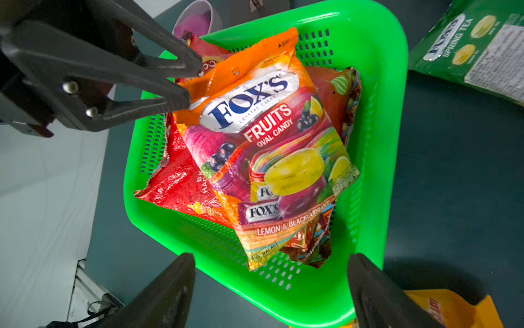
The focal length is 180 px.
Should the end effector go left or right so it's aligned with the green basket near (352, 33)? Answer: right
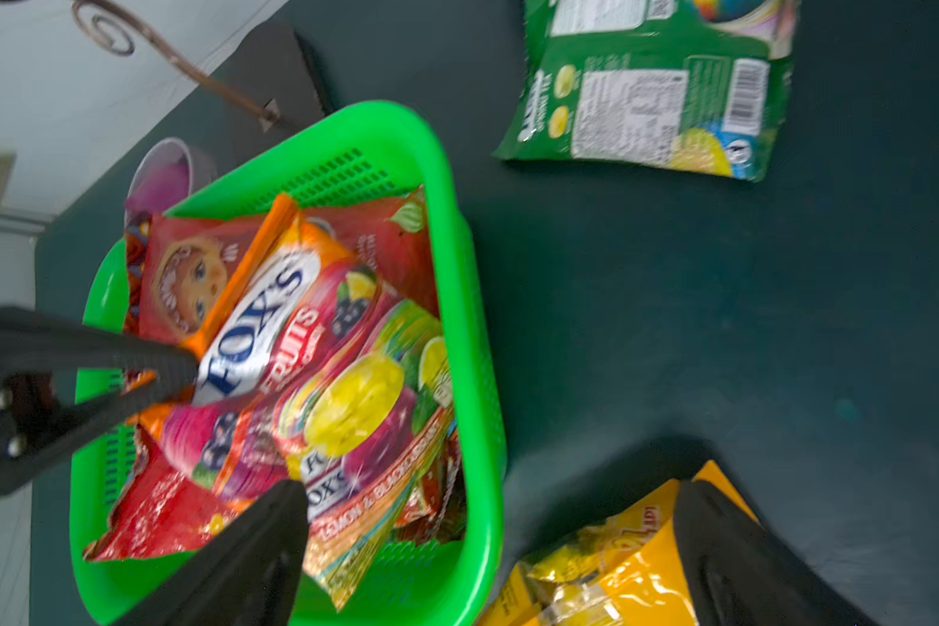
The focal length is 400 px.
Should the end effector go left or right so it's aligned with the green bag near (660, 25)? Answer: right
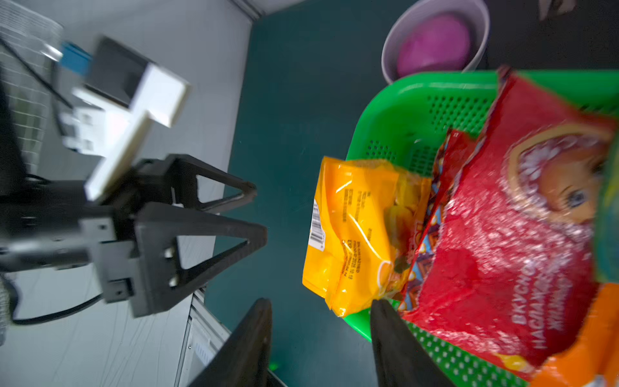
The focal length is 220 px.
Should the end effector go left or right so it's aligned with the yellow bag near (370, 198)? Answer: right
